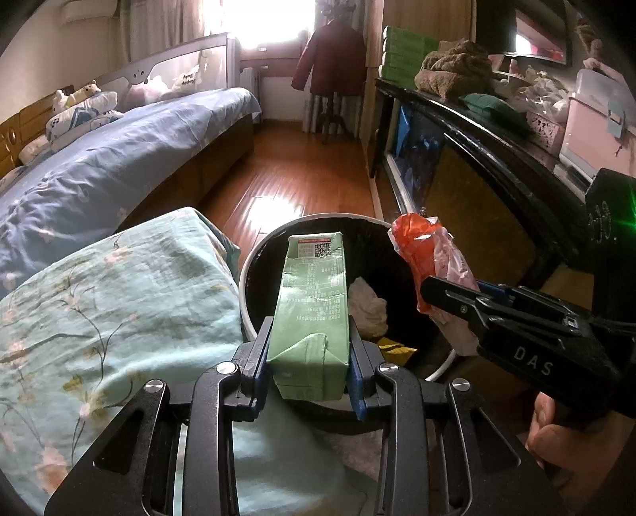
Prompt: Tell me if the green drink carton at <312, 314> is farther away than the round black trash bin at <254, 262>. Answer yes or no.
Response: No.

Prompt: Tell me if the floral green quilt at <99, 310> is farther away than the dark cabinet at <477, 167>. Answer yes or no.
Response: No.

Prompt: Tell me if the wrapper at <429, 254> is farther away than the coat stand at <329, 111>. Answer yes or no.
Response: No.

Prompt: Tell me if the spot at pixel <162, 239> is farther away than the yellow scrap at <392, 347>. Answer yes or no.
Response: Yes.

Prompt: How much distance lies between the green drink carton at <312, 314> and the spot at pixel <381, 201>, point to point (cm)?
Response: That's roughly 102.7 centimeters.

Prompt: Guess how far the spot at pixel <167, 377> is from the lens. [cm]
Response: It's 16.1 centimeters away.

